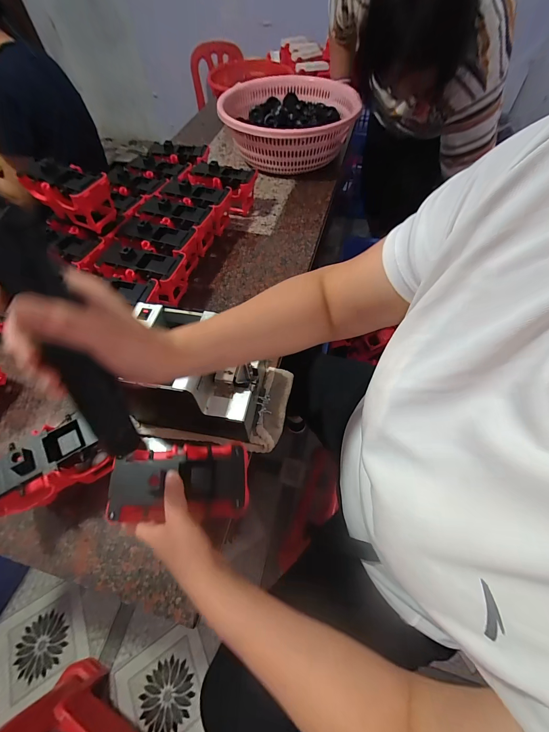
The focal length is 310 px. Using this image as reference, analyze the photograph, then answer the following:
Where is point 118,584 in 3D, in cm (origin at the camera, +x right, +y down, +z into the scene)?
(-18.9, 26.4, 37.0)

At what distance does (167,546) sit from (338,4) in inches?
45.60

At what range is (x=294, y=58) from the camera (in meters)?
1.105

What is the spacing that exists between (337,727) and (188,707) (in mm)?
839

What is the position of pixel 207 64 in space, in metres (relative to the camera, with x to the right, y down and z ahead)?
(-0.374, -1.676, 1.704)

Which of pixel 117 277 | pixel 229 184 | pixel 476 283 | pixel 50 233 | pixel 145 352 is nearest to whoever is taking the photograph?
pixel 476 283

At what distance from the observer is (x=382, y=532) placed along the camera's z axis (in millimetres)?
237

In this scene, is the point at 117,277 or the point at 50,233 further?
the point at 50,233

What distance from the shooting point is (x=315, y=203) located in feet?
2.690

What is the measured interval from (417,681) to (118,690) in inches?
37.22

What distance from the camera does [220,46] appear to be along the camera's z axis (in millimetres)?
1559

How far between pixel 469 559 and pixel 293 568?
0.421 metres

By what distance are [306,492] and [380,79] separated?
1126 millimetres

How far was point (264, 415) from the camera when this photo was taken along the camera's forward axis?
477 millimetres

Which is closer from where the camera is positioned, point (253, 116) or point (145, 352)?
point (145, 352)

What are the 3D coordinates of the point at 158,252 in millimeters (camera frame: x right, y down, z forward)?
(-223, -218, 587)

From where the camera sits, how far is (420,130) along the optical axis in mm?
823

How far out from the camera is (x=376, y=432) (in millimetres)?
262

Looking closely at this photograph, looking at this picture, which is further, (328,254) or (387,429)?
(328,254)

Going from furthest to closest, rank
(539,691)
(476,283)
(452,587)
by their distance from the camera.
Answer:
(476,283), (452,587), (539,691)

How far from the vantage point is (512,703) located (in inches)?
6.48

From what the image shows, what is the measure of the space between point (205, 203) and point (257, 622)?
0.719 meters

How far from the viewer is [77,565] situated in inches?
15.03
